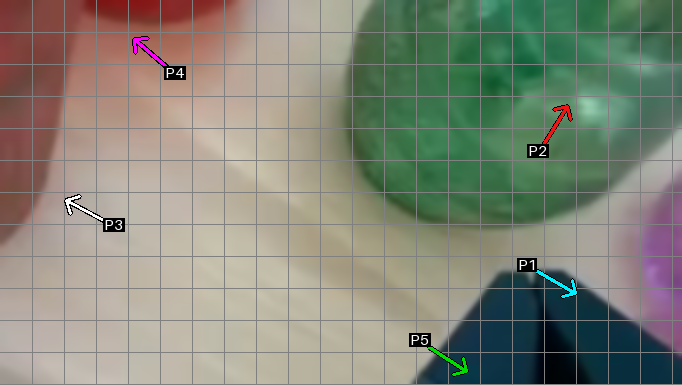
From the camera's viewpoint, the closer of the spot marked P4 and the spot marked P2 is the spot marked P2.
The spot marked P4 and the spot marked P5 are fifteen centimetres apart.
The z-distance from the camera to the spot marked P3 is nineteen centimetres.
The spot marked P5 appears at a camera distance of seven centimetres.
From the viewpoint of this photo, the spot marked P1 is ten centimetres away.
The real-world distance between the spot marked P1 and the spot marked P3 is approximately thirteen centimetres.
